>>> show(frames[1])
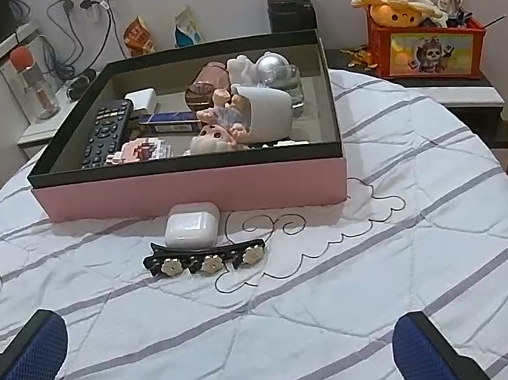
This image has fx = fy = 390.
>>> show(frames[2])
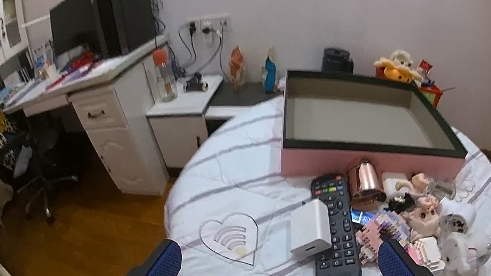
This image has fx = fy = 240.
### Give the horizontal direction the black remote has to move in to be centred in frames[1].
right

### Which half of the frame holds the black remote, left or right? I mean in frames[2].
right

